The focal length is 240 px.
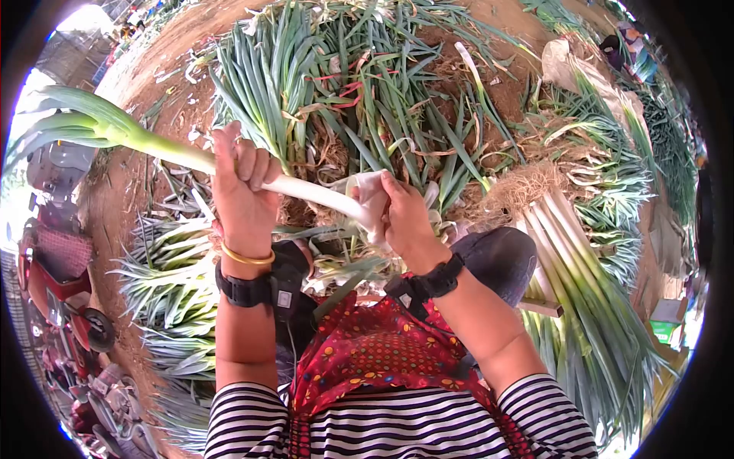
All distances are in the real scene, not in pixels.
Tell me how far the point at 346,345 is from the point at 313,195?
262 millimetres

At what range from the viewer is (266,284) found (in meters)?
0.26

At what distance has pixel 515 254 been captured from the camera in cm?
35.5

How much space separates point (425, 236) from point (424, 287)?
69mm

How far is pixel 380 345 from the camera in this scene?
35.1 cm

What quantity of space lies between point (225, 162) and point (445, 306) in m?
0.30

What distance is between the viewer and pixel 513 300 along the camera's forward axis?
34.6 cm

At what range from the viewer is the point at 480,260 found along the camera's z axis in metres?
0.41

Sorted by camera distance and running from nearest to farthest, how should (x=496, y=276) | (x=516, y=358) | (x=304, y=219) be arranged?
1. (x=516, y=358)
2. (x=496, y=276)
3. (x=304, y=219)

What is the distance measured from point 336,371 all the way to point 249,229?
0.26 m

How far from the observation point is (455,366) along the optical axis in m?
0.30

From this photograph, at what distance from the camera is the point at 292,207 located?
2.572ft

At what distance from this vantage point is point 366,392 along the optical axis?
0.21m

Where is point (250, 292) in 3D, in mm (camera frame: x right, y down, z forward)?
(-120, 77, 236)

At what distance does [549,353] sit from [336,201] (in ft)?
2.04

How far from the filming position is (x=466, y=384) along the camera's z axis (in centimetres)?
21.4

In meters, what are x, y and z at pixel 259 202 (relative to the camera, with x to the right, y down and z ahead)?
(-0.105, -0.022, 0.234)

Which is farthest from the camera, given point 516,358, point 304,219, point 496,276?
point 304,219

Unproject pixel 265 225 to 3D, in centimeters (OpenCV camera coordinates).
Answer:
(-10.0, 0.2, 24.0)

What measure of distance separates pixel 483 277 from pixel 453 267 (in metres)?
0.18

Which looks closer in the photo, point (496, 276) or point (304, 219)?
point (496, 276)
